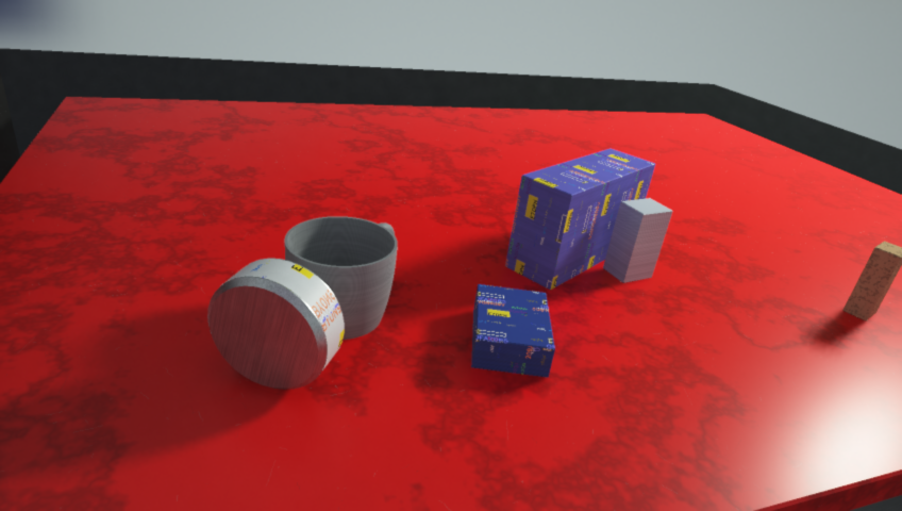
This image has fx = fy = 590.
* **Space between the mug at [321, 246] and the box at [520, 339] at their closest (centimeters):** 7.0 centimetres
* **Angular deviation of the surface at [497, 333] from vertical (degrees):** 90°
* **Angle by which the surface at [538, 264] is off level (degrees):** 90°
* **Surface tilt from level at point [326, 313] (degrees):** 60°
